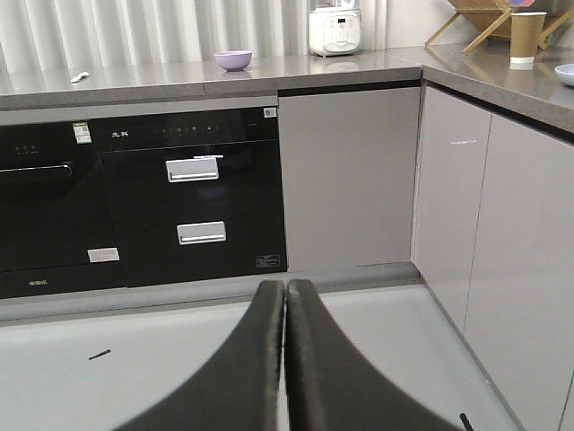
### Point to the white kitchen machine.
(334, 30)

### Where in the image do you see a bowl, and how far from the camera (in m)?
(234, 60), 1.5 m

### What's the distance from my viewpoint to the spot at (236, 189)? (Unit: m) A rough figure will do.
1.5 m

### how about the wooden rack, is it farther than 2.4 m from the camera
No

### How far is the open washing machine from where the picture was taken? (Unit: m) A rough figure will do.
Not in frame

